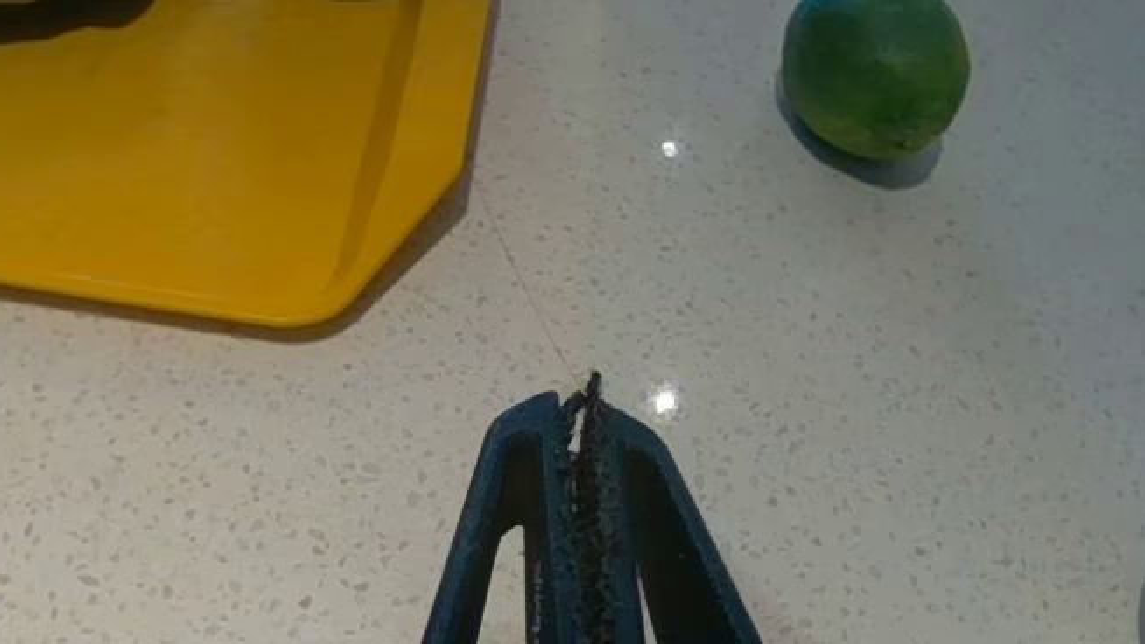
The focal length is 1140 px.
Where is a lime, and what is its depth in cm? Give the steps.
Pixel: (871, 41)
Endpoints: (784, 33), (964, 93)
Span in pixels = √((964 - 784)² + (93 - 33)²) = 190 px
True span ≈ 7.1 cm
Distance from the camera = focal length × true span / span in pixels = 1140 × 7.1 / 190 = 42.6 cm
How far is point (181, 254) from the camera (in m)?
0.395
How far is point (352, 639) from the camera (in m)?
0.328
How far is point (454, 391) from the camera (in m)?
0.374
